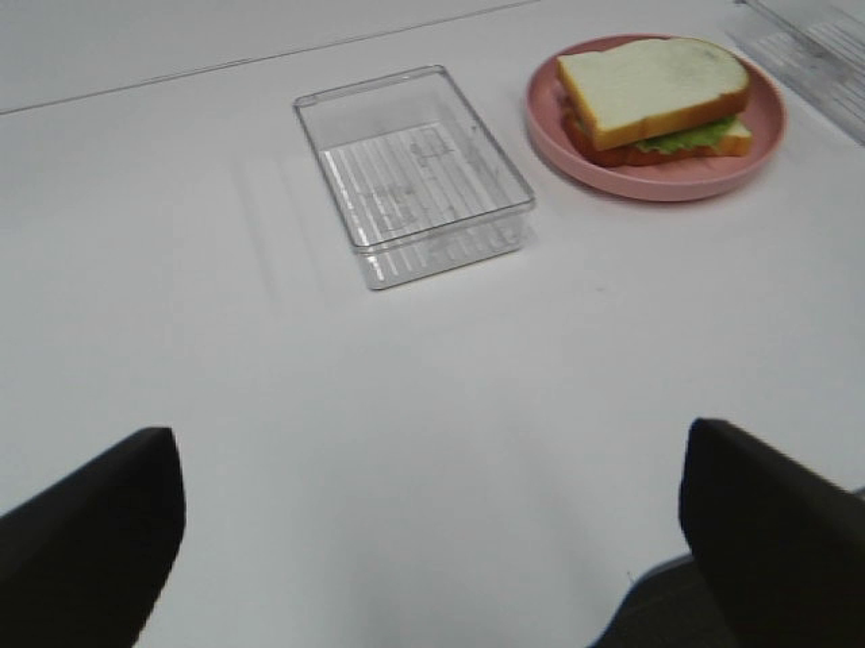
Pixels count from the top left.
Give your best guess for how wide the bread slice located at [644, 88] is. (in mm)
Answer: Approx. 139mm.
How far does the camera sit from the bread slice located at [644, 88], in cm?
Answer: Approx. 52.7cm.
